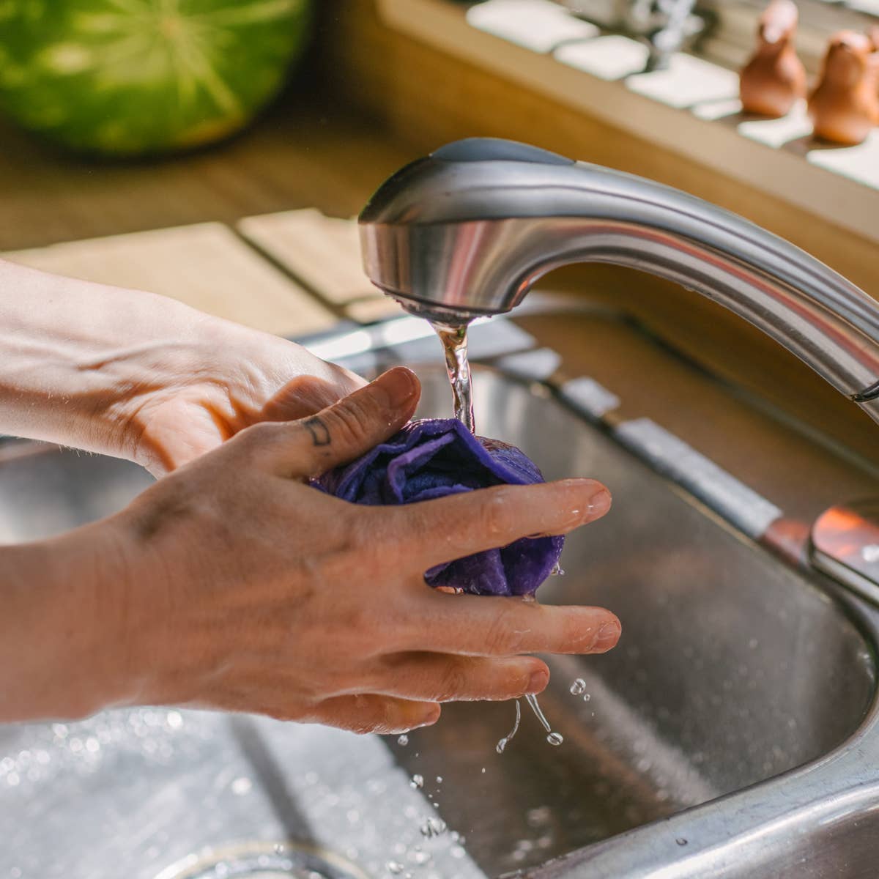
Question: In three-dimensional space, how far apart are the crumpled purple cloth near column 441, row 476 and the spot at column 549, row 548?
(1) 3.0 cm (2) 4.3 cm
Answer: (2)

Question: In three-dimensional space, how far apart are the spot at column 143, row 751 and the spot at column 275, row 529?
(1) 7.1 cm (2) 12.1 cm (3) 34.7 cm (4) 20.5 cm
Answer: (3)

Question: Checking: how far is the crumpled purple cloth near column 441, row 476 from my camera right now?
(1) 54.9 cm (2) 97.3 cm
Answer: (1)

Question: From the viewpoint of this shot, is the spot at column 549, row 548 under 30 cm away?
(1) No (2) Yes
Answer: (1)

